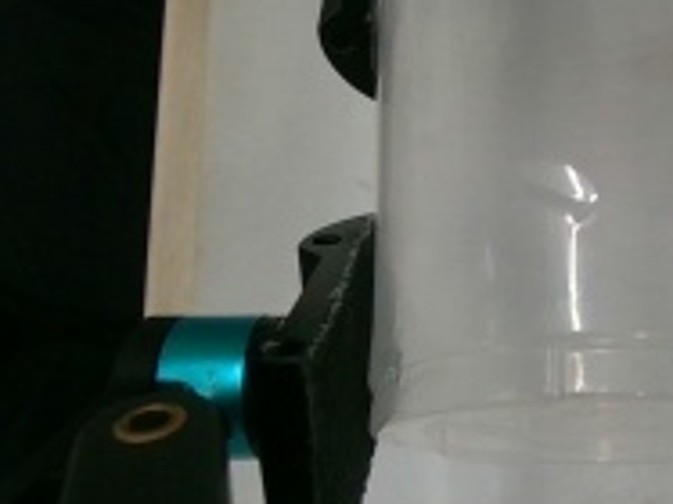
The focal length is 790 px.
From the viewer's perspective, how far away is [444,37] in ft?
0.28

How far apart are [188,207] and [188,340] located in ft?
0.47

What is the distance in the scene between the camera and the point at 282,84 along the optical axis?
0.757 feet

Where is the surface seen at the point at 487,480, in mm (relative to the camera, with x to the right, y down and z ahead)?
(38, 58, 196)

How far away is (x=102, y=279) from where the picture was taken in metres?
0.39

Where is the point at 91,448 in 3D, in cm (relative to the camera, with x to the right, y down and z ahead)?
(-1.9, 1.6, 6.8)

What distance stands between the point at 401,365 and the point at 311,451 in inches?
0.51

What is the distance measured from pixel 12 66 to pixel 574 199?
14.90 inches

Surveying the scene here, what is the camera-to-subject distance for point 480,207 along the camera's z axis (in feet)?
0.26

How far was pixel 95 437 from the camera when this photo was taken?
0.227 feet

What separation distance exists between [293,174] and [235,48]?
43mm

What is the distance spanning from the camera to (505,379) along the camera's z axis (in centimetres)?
7.5

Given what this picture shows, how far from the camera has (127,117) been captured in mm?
399

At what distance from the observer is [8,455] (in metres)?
0.36

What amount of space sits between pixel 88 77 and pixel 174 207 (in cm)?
20.7

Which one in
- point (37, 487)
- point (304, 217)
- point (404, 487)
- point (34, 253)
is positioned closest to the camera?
point (37, 487)

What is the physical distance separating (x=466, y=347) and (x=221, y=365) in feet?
0.08

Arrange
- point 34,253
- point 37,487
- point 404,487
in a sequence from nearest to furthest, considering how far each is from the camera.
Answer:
1. point 37,487
2. point 404,487
3. point 34,253

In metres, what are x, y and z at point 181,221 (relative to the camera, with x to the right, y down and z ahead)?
(-0.040, -0.008, 0.223)

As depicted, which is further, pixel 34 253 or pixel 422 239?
pixel 34 253

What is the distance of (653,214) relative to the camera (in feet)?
0.24

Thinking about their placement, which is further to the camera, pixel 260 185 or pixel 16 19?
pixel 16 19
